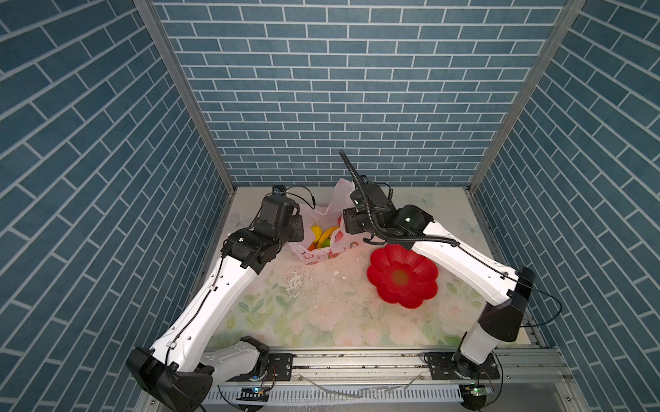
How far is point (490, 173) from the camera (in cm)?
114.1
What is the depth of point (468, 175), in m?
1.230
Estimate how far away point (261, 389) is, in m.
0.725
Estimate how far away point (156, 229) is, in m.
0.767
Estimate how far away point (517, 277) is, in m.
0.447
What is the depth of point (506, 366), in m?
0.770
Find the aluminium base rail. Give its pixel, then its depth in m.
(407, 379), 0.742 m
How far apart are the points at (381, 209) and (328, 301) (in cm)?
49.4
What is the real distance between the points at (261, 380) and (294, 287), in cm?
28.6
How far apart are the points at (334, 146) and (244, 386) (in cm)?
89.7
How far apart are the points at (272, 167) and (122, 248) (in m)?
0.658
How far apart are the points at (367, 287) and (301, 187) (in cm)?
47.8
